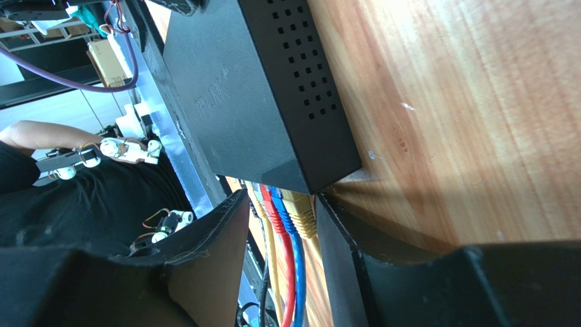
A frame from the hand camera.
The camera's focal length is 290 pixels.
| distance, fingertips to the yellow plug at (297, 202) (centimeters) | 1 |
